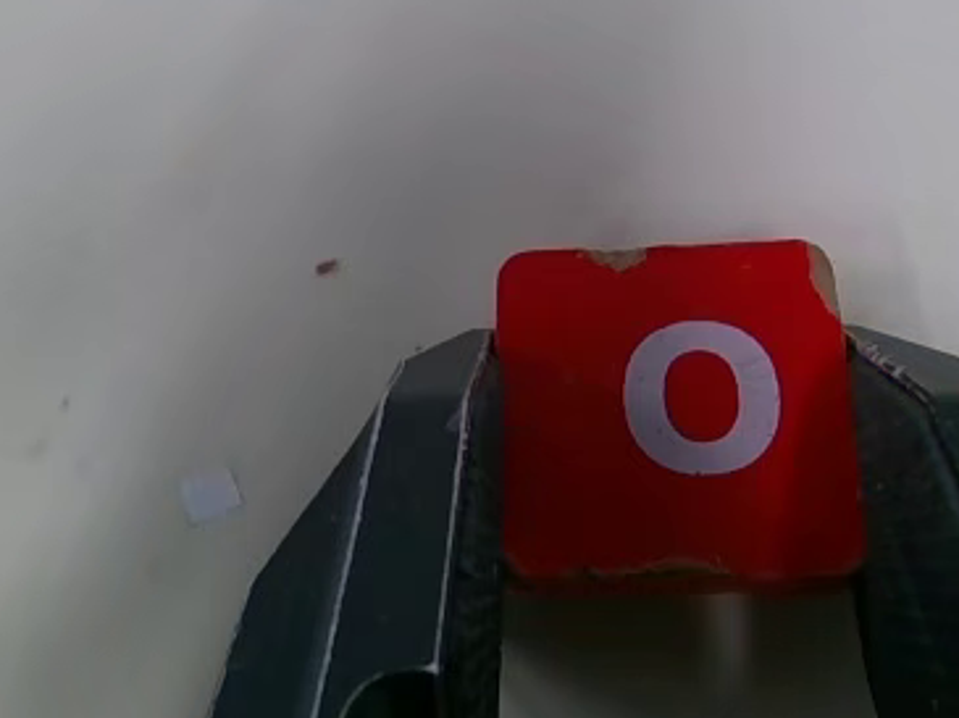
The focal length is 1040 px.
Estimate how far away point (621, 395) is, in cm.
9.4
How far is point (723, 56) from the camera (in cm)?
12.6
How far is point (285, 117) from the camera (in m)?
0.13
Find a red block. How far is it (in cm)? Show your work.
Pixel: (676, 377)
Opposite edges: (673, 248), (686, 587)
Size in the image = √((686 - 673)² + (587 - 248)²) = 339 px
Physical size ≈ 3.2 cm
Distance = focal length · physical size / size in the image = 1040 · 3.2 / 339 = 9.8 cm
